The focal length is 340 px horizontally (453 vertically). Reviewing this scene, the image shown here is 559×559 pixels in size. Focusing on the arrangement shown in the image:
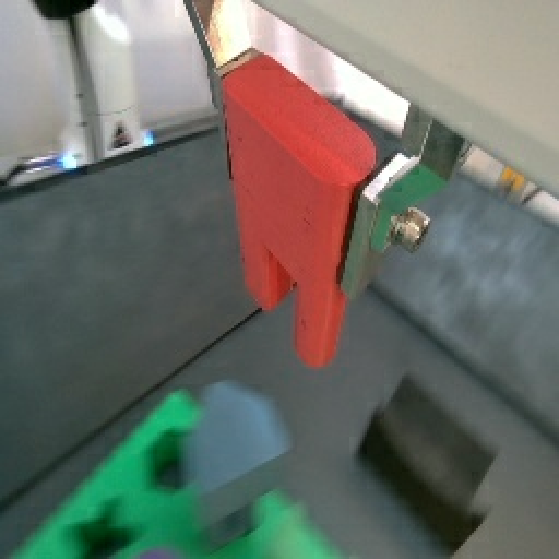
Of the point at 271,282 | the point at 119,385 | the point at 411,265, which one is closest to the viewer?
the point at 271,282

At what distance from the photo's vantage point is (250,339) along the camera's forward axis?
1.633 ft

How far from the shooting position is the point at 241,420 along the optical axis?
0.25 meters

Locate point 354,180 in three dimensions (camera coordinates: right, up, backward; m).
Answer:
(0.026, 0.024, -0.107)

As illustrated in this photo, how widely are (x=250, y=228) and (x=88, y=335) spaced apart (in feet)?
0.98

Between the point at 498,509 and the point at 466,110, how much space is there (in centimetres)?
45.8

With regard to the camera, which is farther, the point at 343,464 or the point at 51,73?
the point at 51,73

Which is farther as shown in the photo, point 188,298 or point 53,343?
point 188,298

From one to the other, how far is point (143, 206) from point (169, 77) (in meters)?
0.64

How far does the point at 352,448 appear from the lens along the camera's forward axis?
0.41 meters

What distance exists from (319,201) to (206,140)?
1.369 ft

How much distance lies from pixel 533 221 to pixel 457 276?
0.12 meters

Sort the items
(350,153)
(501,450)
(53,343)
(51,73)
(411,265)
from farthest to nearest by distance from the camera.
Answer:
(51,73)
(411,265)
(501,450)
(53,343)
(350,153)

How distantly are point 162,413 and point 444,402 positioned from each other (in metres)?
0.38

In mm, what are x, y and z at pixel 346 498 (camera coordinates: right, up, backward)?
(81, -181, -378)

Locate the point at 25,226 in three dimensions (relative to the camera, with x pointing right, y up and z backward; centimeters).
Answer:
(-25.8, 4.4, -35.2)

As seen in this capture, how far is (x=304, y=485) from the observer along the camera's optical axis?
0.38m

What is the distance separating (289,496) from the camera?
1.219 feet

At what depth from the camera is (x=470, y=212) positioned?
0.55 m

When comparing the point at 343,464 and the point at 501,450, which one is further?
the point at 501,450

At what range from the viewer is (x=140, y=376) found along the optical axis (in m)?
0.41

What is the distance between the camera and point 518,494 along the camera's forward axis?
0.41m

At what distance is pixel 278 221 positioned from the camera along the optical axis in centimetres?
14.0
